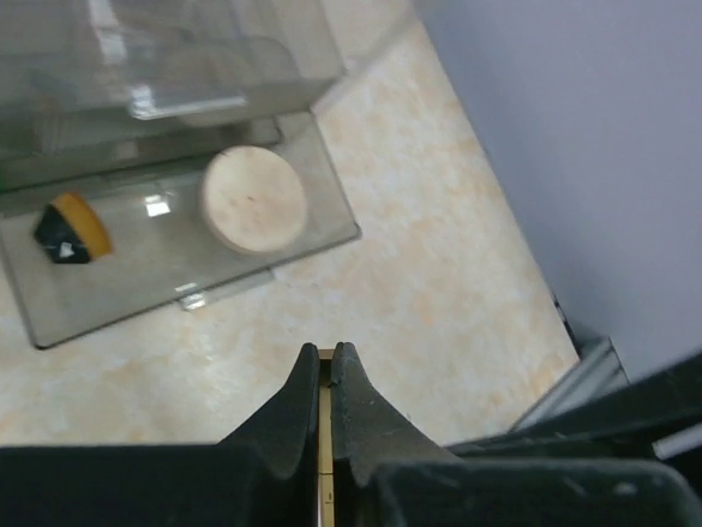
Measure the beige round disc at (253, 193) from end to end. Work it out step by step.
Actual size ≈ 8.7 cm
Opposite edges: (253, 147), (253, 253)
Apparent size = 253 − 147 = 106 px
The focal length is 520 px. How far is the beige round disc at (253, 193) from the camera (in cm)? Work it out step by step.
Distance = focal length × actual size / apparent size = 520 × 8.7 / 106 = 42.7 cm
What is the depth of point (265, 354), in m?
0.462
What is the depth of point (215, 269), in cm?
45.4
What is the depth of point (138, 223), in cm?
42.7
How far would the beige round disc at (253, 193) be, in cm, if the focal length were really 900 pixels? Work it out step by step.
Distance = focal length × actual size / apparent size = 900 × 8.7 / 106 = 73.9 cm
